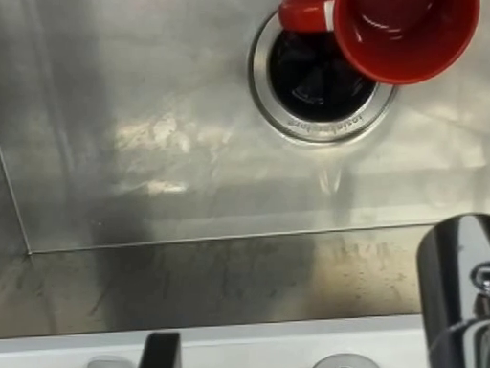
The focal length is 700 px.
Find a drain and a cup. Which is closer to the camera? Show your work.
Drain: at (322, 103), depth ≈ 57.4 cm
Cup: at (399, 7), depth ≈ 51.0 cm
Depths: 51.0 < 57.4
Answer: cup
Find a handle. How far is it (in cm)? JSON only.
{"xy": [305, 9], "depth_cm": 44.9}
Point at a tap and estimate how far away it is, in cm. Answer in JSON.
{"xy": [484, 320], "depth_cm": 15.4}
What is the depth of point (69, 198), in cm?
62.7
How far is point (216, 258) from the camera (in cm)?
60.4
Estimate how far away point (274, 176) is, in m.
0.608
